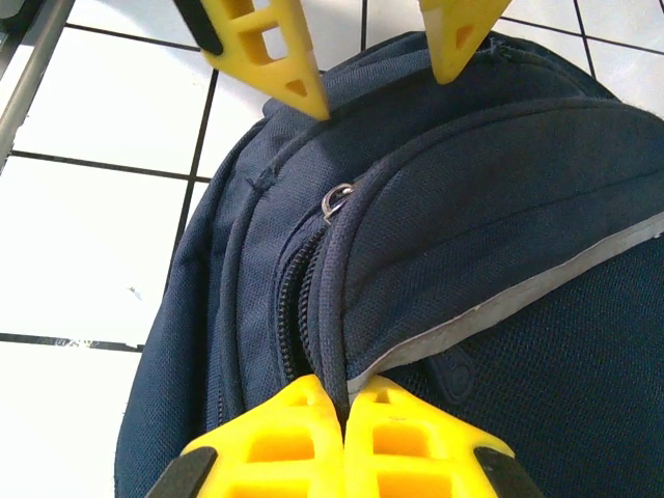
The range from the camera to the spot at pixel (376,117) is 0.131m.
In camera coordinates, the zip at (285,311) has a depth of 0.102m.
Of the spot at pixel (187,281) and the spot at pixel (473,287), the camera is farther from the spot at pixel (187,281).
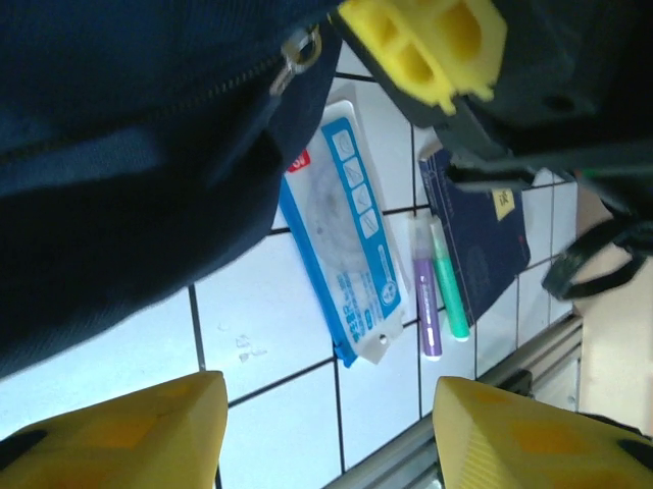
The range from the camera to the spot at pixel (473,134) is 0.095m.
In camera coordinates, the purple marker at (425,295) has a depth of 0.353m.
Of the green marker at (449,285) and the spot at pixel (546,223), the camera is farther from the spot at pixel (546,223).
